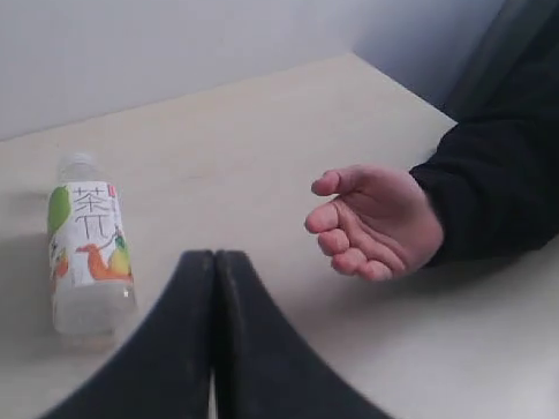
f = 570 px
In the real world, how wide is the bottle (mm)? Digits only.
60
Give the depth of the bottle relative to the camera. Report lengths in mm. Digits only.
419
